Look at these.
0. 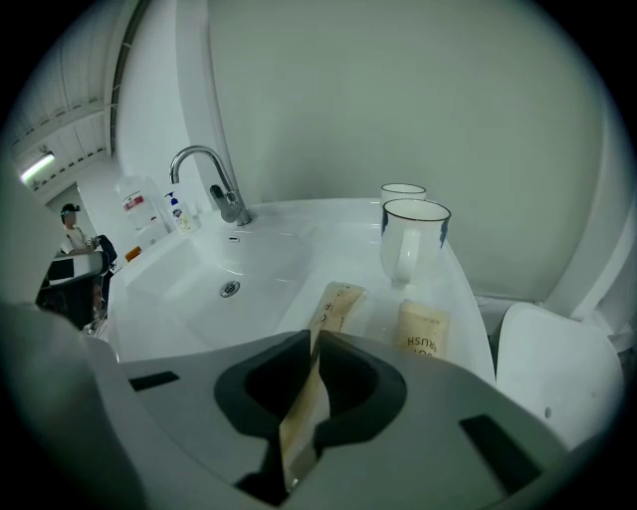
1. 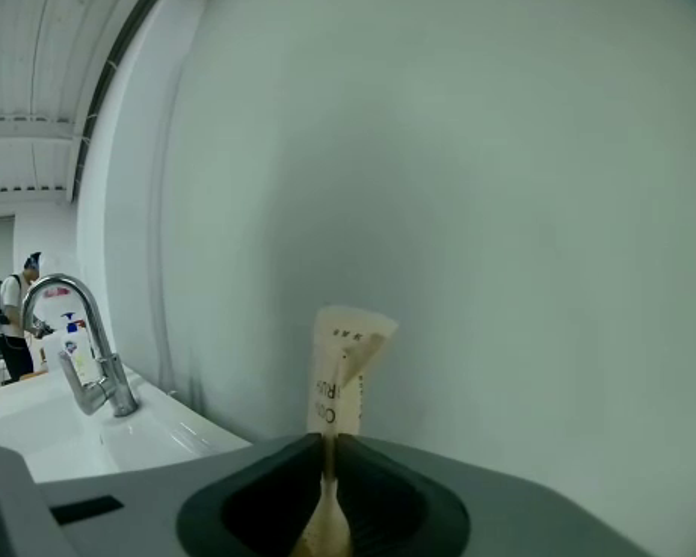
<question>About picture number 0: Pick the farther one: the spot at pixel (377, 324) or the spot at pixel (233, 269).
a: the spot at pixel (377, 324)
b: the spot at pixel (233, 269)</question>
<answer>b: the spot at pixel (233, 269)</answer>
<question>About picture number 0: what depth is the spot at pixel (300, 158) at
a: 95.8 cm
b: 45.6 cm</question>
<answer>b: 45.6 cm</answer>
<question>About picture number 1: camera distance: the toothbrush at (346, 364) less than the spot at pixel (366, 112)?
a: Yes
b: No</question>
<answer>a: Yes</answer>
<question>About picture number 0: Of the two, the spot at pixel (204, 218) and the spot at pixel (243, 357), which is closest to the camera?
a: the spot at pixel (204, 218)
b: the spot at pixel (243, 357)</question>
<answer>b: the spot at pixel (243, 357)</answer>
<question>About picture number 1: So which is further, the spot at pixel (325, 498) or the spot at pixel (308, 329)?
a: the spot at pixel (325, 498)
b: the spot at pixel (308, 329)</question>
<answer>b: the spot at pixel (308, 329)</answer>
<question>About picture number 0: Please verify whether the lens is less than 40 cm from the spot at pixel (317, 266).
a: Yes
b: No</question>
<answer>a: Yes</answer>
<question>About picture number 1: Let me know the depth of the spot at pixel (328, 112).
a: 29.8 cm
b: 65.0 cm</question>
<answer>a: 29.8 cm</answer>
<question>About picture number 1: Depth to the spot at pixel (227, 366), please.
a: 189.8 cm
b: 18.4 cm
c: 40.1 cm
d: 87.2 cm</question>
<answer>c: 40.1 cm</answer>
